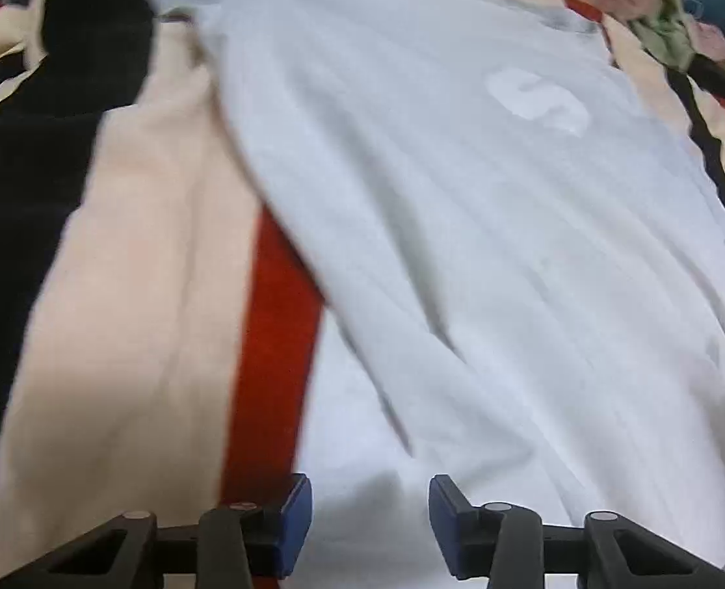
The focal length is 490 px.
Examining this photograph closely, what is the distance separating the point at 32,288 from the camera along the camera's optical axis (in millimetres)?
168

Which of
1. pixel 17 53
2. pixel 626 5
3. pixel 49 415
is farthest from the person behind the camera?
pixel 626 5

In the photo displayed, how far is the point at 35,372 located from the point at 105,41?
7.98 inches

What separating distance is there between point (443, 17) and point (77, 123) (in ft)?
1.025

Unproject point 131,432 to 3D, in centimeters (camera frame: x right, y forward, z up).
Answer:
(-8.8, 16.5, -5.0)

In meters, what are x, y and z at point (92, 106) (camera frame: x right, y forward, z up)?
(-0.142, 0.216, 0.105)

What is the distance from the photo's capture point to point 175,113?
0.228 meters

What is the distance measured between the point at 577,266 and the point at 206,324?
0.218 m

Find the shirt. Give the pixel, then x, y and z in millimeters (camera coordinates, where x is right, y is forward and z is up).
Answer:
(465, 229), at (55, 261, 36)

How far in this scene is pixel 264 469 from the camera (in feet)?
0.580

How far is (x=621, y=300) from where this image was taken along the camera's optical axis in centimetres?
28.3

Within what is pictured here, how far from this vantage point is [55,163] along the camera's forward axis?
0.631 feet

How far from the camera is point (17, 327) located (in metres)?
0.159

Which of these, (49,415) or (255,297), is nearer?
(49,415)

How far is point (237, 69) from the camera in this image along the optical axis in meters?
0.254

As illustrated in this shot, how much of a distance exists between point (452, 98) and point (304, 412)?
9.46 inches

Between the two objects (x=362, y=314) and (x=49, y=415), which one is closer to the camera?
(x=49, y=415)

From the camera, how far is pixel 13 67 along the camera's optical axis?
0.738ft
